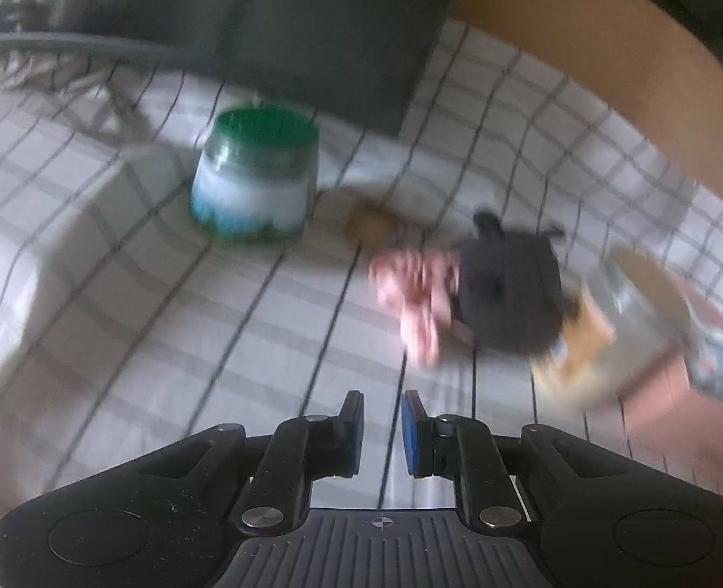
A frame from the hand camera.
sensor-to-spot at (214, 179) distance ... 8 in.
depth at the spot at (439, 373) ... 9 in.
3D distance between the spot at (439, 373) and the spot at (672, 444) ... 8 in.
